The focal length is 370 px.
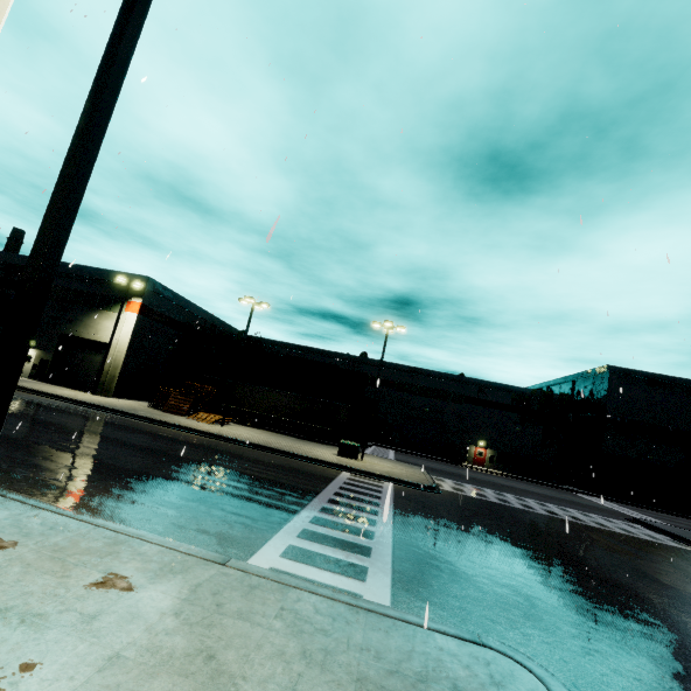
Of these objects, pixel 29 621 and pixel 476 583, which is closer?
pixel 29 621

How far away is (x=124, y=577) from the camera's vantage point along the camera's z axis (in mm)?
5295

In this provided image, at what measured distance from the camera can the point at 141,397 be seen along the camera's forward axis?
34989mm

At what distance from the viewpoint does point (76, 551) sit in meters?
5.70

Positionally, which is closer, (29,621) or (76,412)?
(29,621)

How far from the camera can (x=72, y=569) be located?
17.1 feet

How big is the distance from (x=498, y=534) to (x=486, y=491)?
12.7 meters

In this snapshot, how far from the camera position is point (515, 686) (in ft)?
15.8

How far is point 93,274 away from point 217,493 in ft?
102

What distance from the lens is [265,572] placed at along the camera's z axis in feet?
20.8

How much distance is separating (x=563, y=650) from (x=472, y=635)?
2.18 metres

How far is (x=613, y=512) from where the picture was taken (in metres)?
30.5

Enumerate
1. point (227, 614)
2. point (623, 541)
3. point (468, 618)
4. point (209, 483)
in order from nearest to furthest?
point (227, 614), point (468, 618), point (209, 483), point (623, 541)

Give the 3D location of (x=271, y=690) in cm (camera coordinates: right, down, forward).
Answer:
(-78, 363, 384)

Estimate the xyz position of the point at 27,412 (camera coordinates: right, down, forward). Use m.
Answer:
(-15.32, 3.26, 17.70)

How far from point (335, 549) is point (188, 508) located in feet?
12.9

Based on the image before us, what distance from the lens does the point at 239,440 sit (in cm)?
2256

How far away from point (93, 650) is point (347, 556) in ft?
19.1

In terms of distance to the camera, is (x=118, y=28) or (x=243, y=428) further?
(x=243, y=428)

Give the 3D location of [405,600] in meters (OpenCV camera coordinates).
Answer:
(1.15, 4.92, 7.11)

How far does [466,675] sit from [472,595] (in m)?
3.57

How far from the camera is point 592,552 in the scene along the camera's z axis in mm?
14642

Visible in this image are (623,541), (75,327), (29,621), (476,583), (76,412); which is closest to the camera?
(29,621)
